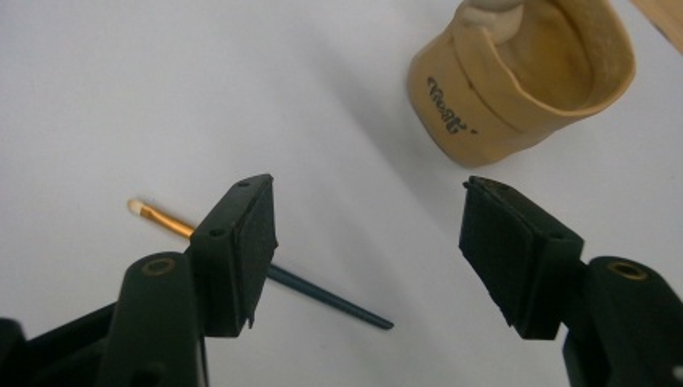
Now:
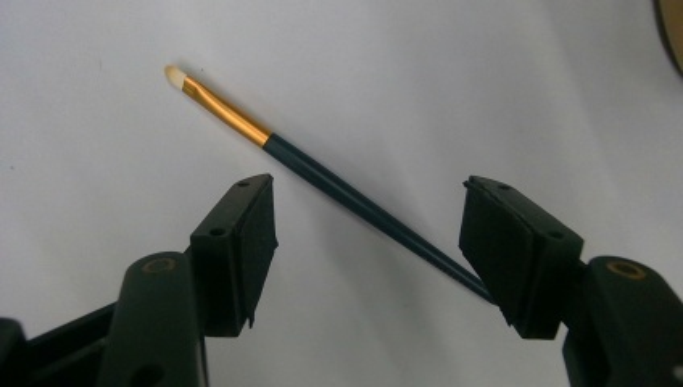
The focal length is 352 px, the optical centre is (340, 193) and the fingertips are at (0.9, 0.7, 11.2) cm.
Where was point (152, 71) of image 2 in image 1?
[117, 206]
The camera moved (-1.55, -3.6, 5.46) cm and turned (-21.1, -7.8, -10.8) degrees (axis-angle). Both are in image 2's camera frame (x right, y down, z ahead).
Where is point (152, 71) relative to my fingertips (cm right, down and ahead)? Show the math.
Same point in image 1: (117, 206)
Lens distortion: small
With the camera's turn undone = (117, 206) rotated by (21.1, 7.8, 10.8) degrees = (179, 38)
Shift in y = 38 - 71 = -33 px
Pixels from centre = 38 - 193 = -155 px
Depth = (focal length * move down - pixels from centre * move ahead) / shift = (352 * (-3.6) - (-155) * 5.46) / (-33) = (-1267.2 - (-846.3)) / (-33) = -420.9 / (-33) = 12.8 cm
Right of the camera = (x - centre x) * depth / focal length = (152 - 340) * 12.8 / 352 = -6.8 cm
Down from the camera = (y - centre y) * depth / focal length = (71 - 193) * 12.8 / 352 = -4.4 cm
Offset = (right, down, depth) - fingertips = (-6.8, -4.4, 12.8) - (0.9, 0.7, 11.2) = (-7.7, -5.1, 1.6) cm
If I closed now, would that point be between the fingertips? no
